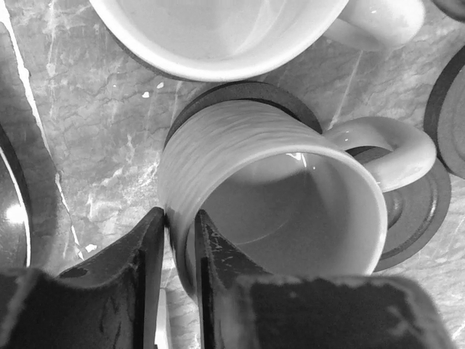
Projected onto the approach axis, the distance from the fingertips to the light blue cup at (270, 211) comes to 3.1 cm.
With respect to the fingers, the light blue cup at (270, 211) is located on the right.
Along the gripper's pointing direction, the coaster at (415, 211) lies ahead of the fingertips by 4.8 cm.
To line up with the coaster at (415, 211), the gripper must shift right.
